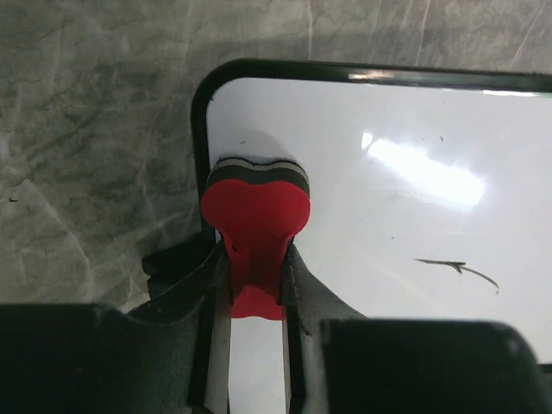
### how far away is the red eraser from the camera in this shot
about 0.116 m

